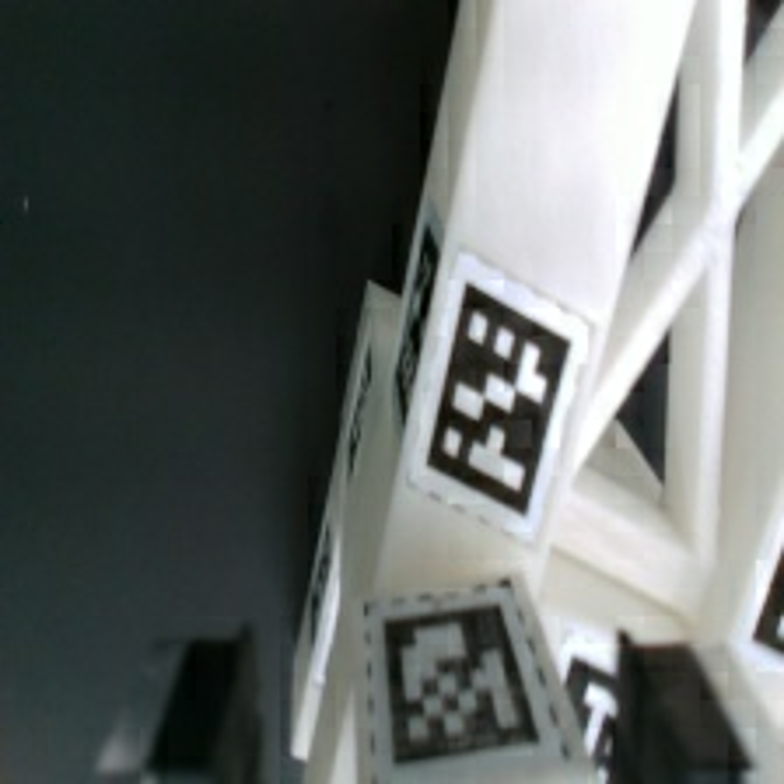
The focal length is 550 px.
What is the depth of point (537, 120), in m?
0.090
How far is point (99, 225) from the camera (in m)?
0.182
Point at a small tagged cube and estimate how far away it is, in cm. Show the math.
Pixel: (460, 684)
Edge pixels: (364, 686), (553, 682)
Span in pixels = sqrt((553 - 364)^2 + (686 - 682)^2) = 189 px
Real span: about 2.9 cm
Depth = focal length * real span / span in pixels = 550 * 2.9 / 189 = 8.4 cm
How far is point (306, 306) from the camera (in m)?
0.192
